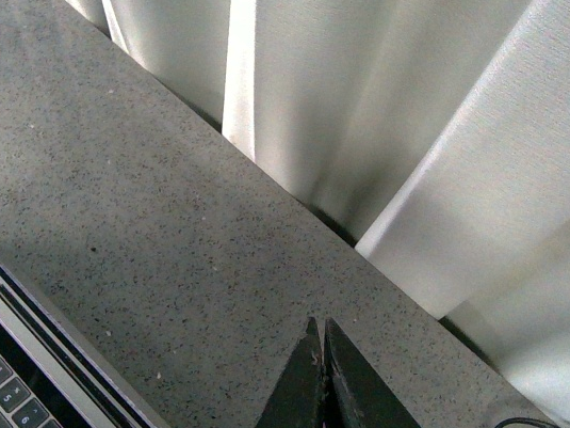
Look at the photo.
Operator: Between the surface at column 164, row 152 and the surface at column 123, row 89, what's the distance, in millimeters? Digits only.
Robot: 90
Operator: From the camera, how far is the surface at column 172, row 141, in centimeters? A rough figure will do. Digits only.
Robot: 40
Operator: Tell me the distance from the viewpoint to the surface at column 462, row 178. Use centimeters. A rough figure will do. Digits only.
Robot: 24
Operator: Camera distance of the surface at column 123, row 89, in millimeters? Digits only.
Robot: 423
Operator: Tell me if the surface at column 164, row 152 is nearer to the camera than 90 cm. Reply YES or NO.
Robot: YES
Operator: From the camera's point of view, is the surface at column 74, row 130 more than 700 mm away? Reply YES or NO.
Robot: NO
